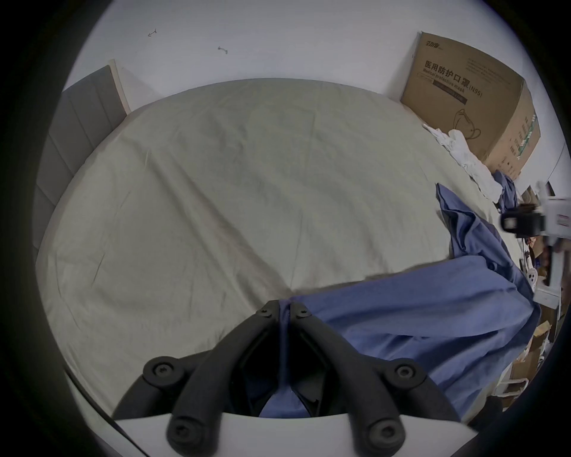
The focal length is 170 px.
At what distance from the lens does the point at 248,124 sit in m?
0.270

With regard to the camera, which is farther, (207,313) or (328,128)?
(328,128)

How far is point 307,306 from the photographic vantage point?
0.125 m

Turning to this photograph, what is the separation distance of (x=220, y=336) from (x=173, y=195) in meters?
0.168

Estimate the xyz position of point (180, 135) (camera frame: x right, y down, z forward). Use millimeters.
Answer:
(-204, -182, 255)

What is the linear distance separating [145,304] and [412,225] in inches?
12.13

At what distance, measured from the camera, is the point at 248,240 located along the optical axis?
0.503 feet

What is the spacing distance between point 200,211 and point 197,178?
56mm

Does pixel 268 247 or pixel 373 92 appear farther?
pixel 373 92

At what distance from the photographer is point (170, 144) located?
0.785ft

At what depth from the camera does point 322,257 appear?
0.488 feet

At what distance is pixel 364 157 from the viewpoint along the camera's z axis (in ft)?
0.768

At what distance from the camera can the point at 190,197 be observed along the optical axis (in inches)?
6.94

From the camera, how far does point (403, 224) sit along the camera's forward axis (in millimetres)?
174

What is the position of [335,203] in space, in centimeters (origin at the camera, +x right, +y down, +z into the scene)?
(5.4, -2.8, 18.1)

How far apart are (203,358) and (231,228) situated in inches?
4.82

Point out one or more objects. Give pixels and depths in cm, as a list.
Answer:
- blue shirt (417, 314): 11.8 cm
- bed (216, 185): 18.7 cm
